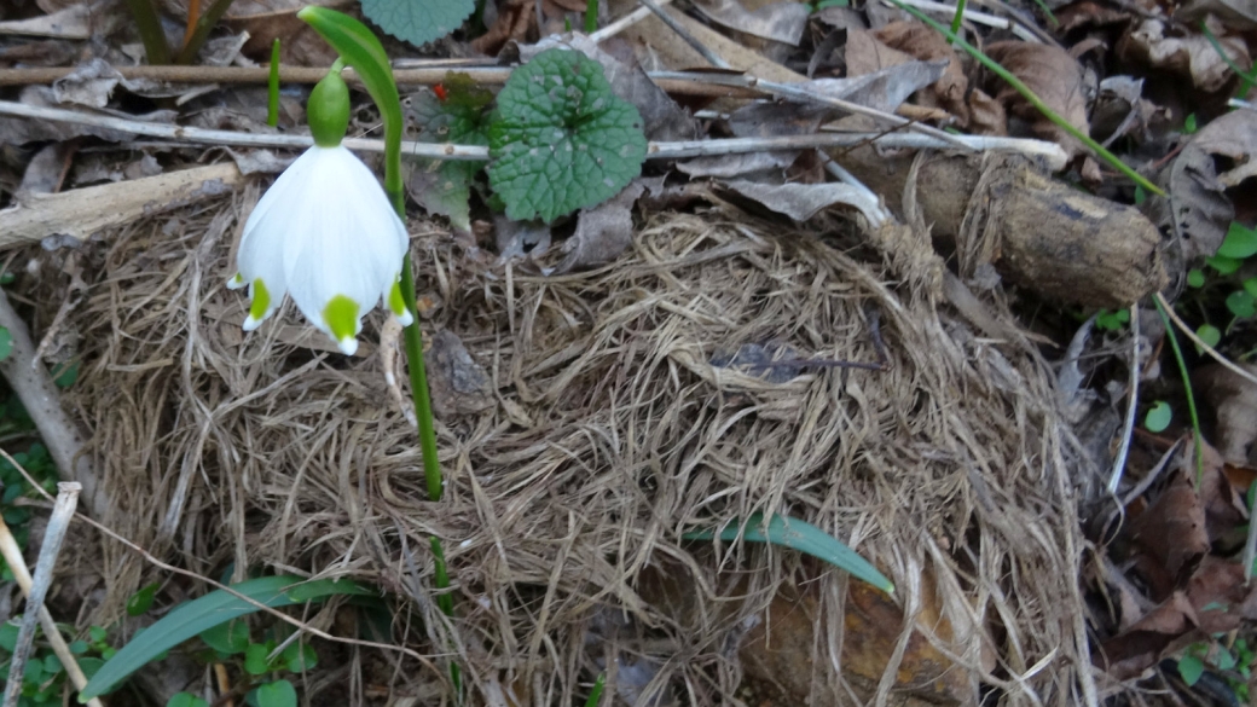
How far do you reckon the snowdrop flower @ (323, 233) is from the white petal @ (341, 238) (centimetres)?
0.2 centimetres
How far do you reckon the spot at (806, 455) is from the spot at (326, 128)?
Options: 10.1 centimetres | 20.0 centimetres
10.1 centimetres
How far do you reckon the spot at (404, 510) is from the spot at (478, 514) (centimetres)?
1.3 centimetres
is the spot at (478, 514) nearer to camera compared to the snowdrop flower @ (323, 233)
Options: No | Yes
No
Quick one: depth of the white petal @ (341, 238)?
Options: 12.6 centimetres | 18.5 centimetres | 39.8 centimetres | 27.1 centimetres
12.6 centimetres
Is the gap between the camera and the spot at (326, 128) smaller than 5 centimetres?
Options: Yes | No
No
